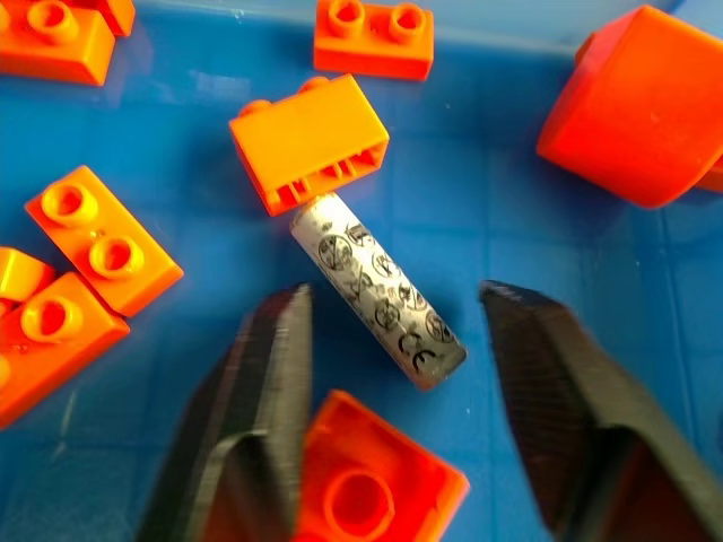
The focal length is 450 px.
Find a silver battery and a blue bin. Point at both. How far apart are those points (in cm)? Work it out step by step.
Silver battery: at (332, 236), depth ≈ 10.4 cm
Blue bin: at (463, 203), depth ≈ 12.4 cm
Gap in the image plane ≈ 3.7 cm
Depth gap = 12.4 - 10.4 = 2.0 cm
Total distance = sqrt(gap in the image plane^2 + depth gap^2) = sqrt(3.7^2 + 2.0^2) = 4.2 cm
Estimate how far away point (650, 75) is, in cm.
9.8
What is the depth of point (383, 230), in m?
0.120
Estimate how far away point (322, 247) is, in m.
0.104
